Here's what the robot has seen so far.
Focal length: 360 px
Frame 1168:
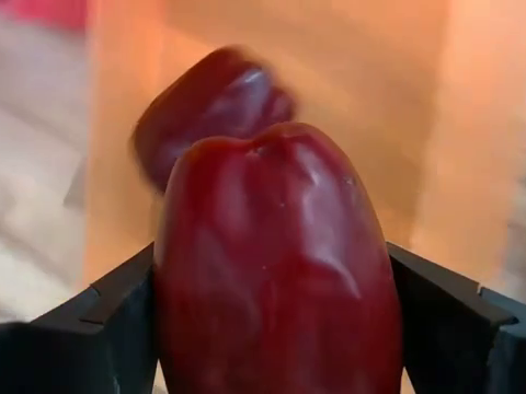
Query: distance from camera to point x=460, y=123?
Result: approx. 21.4cm
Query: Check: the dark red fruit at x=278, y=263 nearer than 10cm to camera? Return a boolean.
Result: true
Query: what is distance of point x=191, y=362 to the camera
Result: approx. 7.5cm
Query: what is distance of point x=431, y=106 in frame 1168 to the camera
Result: approx. 21.3cm
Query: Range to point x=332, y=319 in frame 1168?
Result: approx. 7.3cm
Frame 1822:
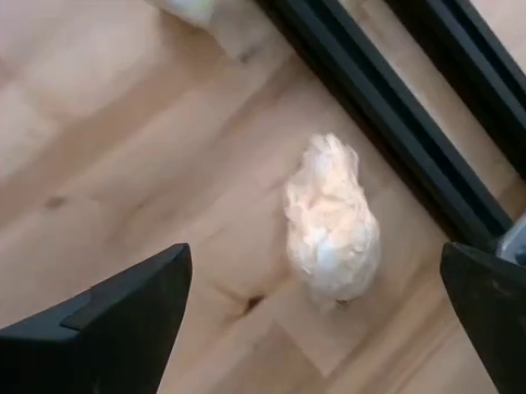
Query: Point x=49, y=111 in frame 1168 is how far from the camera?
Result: approx. 21.9cm
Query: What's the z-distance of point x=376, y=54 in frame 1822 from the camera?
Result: approx. 16.2cm
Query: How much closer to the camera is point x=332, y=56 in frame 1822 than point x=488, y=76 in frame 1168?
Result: 5.0cm
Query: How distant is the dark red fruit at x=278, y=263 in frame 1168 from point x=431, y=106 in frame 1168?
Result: approx. 18.3cm
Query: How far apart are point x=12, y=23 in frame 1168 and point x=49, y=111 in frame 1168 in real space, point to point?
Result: approx. 5.6cm
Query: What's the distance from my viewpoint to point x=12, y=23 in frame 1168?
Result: approx. 21.1cm
